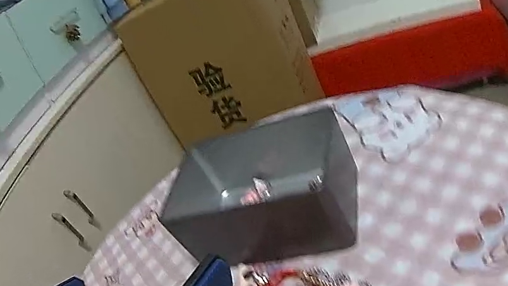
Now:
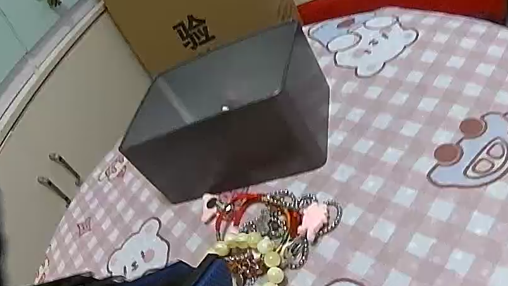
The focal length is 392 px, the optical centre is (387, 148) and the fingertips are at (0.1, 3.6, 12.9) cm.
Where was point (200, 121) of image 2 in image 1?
[244, 205]
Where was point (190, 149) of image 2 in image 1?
[227, 222]
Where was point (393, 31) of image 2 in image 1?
[416, 113]
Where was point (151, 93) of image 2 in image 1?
[186, 165]
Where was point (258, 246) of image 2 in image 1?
out of view
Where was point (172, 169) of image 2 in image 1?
[208, 239]
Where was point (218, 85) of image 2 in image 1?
[254, 162]
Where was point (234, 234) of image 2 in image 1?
out of view
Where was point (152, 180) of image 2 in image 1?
[185, 245]
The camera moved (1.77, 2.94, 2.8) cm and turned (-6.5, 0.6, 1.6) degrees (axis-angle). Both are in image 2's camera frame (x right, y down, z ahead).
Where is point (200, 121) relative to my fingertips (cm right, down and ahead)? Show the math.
Match in image 1: (244, 205)
Lens distortion: too large to triangulate
Depth ≈ 22.4 cm
Right of the camera ≈ -11.7 cm
Down from the camera ≈ -1.7 cm
Offset = (right, down, depth) - fingertips = (-11.7, -1.7, 22.4) - (0.1, 3.6, 12.9) = (-11.8, -5.3, 9.5) cm
Would the fingertips close on that exact spot? no
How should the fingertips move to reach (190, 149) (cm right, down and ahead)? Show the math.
Match in image 1: (227, 222)
Lens distortion: too large to triangulate
Depth ≈ 24.0 cm
Right of the camera ≈ -13.3 cm
Down from the camera ≈ 0.0 cm
Offset = (right, down, depth) - fingertips = (-13.3, 0.0, 24.0) - (0.1, 3.6, 12.9) = (-13.4, -3.6, 11.1) cm
Would the fingertips close on that exact spot? no
